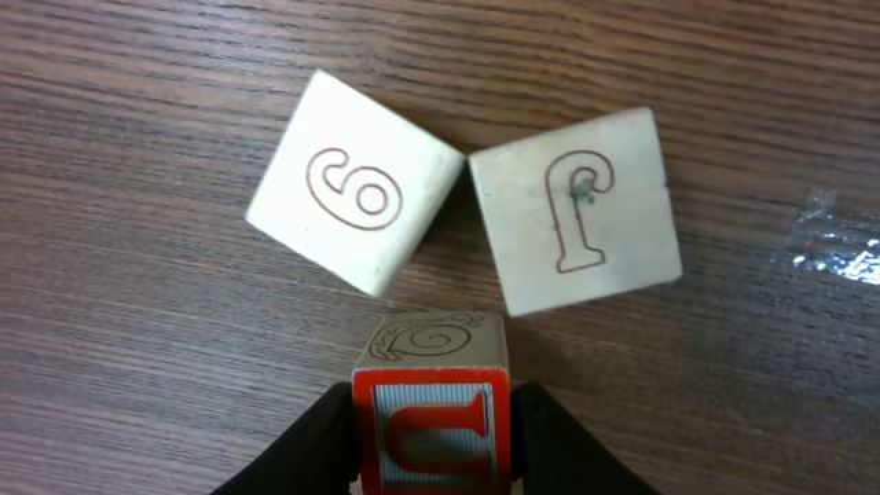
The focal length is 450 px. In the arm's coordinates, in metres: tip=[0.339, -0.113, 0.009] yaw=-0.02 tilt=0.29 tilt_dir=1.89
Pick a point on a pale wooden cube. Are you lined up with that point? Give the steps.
Pale wooden cube: at (429, 377)
Where the gripper would land: (436, 406)
Error right in the image ≈ 0.001 m
Error up in the image ≈ 0.013 m
Image right, in the arm's axes = (cos(yaw), sin(yaw)) = (cos(-0.02), sin(-0.02)) = (1.000, -0.020)
Image up, in the arm's axes = (-sin(yaw), cos(yaw)) = (0.020, 1.000)
Move = error right × image right + error up × image up = 0.001 × (1.000, -0.020) + 0.013 × (0.020, 1.000) = (0.001, 0.013) m
Goal = tip + move = (0.339, -0.113) + (0.001, 0.013) = (0.340, -0.100) m
Length of the move = √(0.001² + 0.013²) = 0.013 m
Lined up (within 0.02 m)? 0.013 < 0.02, so yes
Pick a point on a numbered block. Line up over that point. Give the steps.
Numbered block: at (572, 193)
Where the gripper would land: (436, 406)
Error right in the image ≈ 0.024 m
Error up in the image ≈ 0.046 m
Image right, in the arm's axes = (cos(yaw), sin(yaw)) = (cos(-0.02), sin(-0.02)) = (1.000, -0.020)
Image up, in the arm's axes = (-sin(yaw), cos(yaw)) = (0.020, 1.000)
Move = error right × image right + error up × image up = 0.024 × (1.000, -0.020) + 0.046 × (0.020, 1.000) = (0.025, 0.046) m
Goal = tip + move = (0.339, -0.113) + (0.025, 0.046) = (0.364, -0.067) m
Length of the move = √(0.025² + 0.046²) = 0.052 m
Lined up before moving (within 0.02 m)? 0.052 ≥ 0.02, so no
